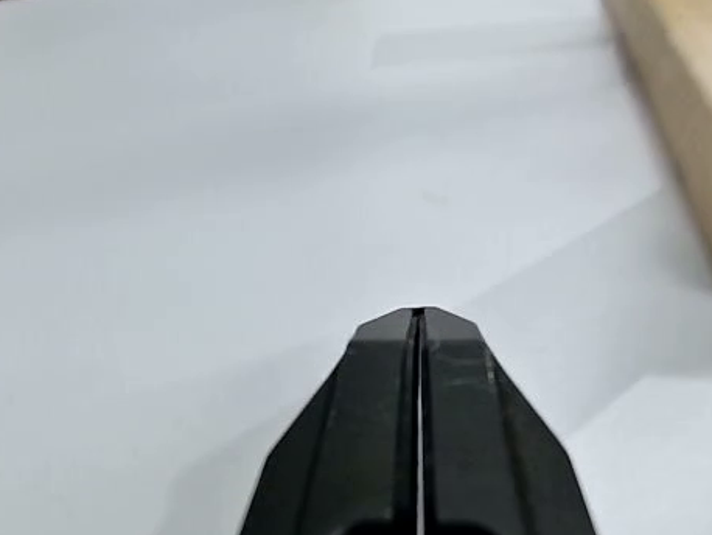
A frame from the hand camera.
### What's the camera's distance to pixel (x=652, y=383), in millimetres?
94 millimetres

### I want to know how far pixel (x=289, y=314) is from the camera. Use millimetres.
126 millimetres

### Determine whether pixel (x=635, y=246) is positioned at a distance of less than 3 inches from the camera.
Nope

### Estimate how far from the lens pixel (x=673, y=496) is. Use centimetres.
7.8 centimetres

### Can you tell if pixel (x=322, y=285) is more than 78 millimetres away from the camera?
Yep

